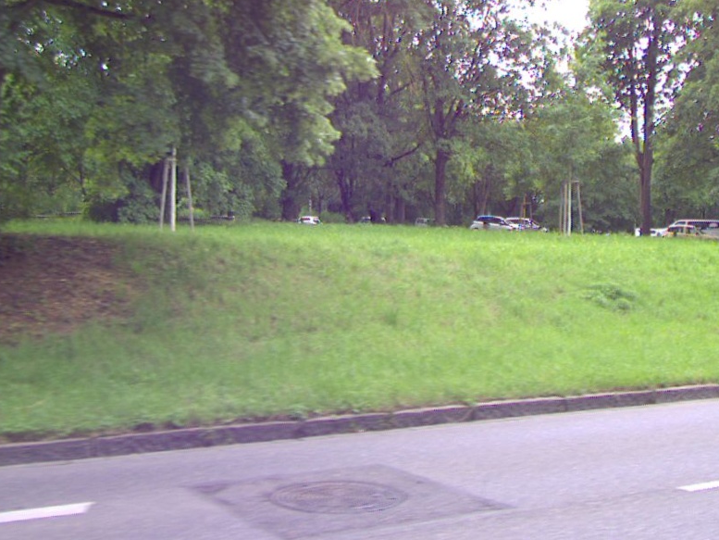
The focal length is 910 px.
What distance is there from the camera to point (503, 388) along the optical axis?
9.93m

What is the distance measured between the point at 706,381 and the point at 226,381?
6082mm

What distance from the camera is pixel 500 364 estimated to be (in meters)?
10.7

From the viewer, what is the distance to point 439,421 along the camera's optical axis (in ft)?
29.1

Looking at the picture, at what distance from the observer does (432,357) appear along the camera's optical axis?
1054 cm

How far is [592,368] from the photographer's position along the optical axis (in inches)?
423

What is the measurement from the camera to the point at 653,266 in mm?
19042

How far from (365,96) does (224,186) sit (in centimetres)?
1224

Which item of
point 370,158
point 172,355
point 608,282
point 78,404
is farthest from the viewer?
point 370,158

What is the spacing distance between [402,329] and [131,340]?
3796 millimetres

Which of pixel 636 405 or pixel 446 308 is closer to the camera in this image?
pixel 636 405

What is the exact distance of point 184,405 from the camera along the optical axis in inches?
318

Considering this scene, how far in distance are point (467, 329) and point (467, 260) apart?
12.6 ft

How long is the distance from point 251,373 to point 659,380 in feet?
16.4

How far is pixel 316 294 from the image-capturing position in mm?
13637

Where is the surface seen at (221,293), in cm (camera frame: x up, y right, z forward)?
(-32, -197, 1294)

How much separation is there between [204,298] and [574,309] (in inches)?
247

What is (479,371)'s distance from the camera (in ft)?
33.7

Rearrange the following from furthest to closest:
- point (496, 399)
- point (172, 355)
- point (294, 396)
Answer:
point (172, 355)
point (496, 399)
point (294, 396)

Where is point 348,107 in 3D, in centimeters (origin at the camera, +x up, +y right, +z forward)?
(672, -51, 3918)

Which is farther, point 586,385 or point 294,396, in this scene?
point 586,385

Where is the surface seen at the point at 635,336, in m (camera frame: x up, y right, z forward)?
(-0.94, 4.07, 13.62)

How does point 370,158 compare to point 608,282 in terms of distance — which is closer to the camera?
point 608,282
